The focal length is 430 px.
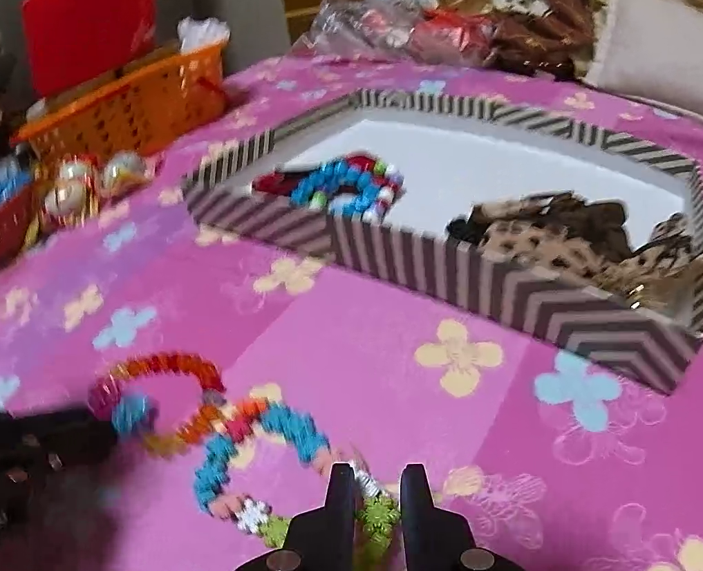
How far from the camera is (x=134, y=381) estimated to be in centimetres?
19.3

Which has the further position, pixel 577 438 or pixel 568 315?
pixel 568 315

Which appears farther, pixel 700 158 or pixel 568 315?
pixel 700 158

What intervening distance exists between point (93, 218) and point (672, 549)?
1.667 feet

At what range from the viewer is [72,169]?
0.407m

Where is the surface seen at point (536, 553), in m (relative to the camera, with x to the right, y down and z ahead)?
(0.059, 0.082, 0.106)

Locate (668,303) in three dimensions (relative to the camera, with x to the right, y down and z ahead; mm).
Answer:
(153, 1, 166)

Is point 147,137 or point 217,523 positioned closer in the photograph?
point 217,523

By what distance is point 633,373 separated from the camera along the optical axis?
0.149 m

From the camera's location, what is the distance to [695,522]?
9.8 centimetres

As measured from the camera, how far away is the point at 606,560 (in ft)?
0.321

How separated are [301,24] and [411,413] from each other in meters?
1.522

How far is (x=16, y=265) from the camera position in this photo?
0.362 meters

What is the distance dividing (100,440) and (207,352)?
0.069 meters

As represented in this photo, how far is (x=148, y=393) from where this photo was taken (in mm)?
185

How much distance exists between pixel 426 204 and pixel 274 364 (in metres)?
0.151

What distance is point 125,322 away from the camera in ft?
0.768

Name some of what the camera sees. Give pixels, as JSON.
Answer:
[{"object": "blue-and-green flower bracelet", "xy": [252, 467]}]
